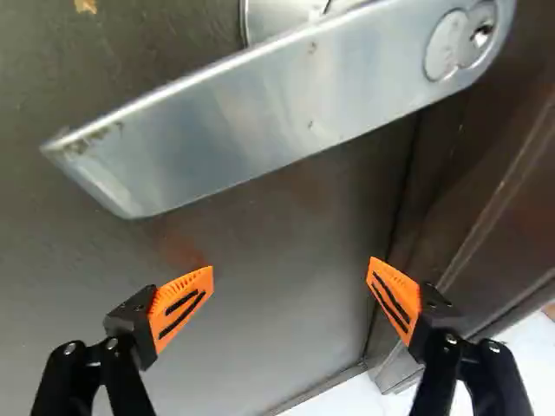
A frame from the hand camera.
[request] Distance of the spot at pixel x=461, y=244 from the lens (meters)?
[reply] 0.172
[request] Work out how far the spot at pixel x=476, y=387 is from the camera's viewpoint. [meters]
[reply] 0.097
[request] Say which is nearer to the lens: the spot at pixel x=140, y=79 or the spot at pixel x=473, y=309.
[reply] spot at pixel x=140, y=79
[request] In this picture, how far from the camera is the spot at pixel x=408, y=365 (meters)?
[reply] 0.427
